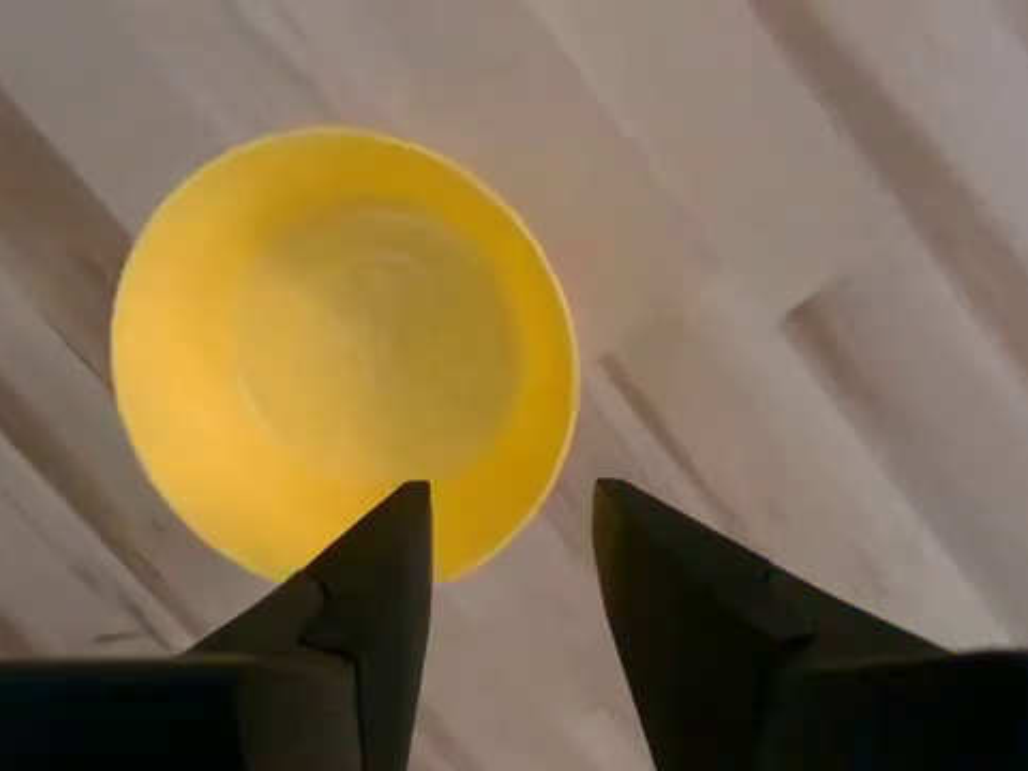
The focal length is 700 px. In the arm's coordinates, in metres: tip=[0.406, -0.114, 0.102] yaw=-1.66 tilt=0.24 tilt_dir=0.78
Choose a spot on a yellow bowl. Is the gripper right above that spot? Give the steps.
Yellow bowl: pixel (345, 343)
Going straight down, the gripper lands at: (559, 395)
Offset right in the image ~ -0.068 m
Offset up in the image ~ 0.009 m
Image right, in the arm's axes = (cos(yaw), sin(yaw)) = (cos(-1.66), sin(-1.66)) = (-0.089, -0.996)
Image up, in the arm's axes = (-sin(yaw), cos(yaw)) = (0.996, -0.089)
Move = offset right * image right + offset up * image up = -0.068 * (-0.089, -0.996) + 0.009 * (0.996, -0.089) = (0.015, 0.067) m
Target = tip + move = (0.406, -0.114) + (0.015, 0.067) = (0.421, -0.047) m
Length of the move = sqrt(0.015**2 + 0.067**2) = 0.069 m
Lined up (within 0.02 m)? 0.069 >= 0.02, so no
